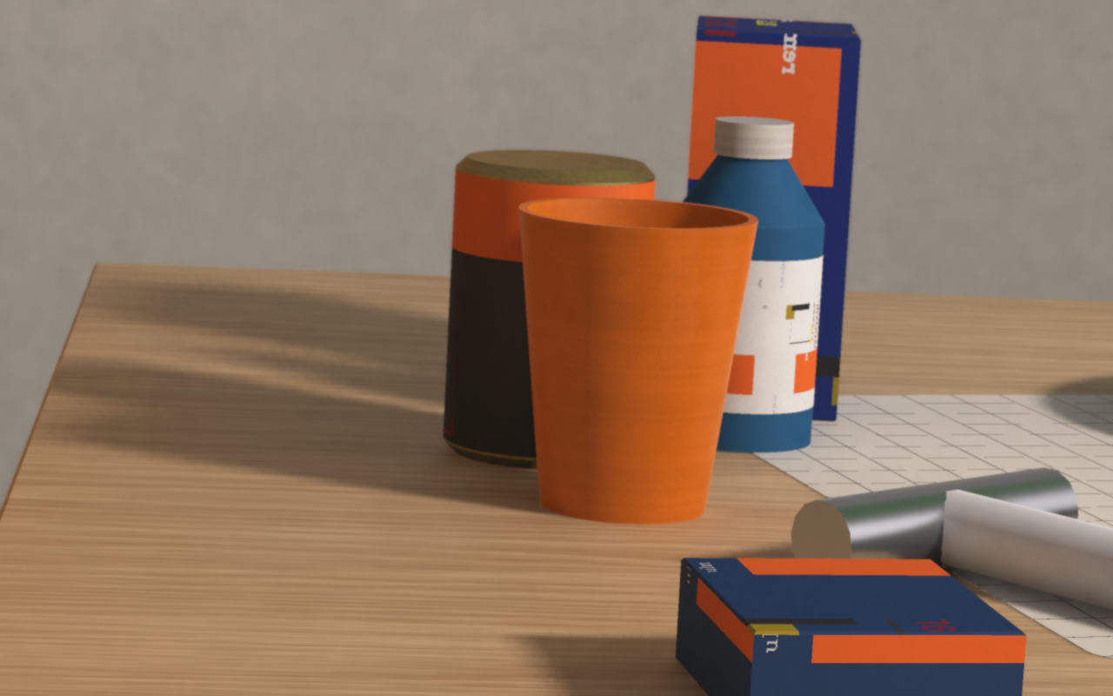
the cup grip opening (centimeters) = 6.9
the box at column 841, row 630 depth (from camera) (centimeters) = 89.0
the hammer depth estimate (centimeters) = 108.3
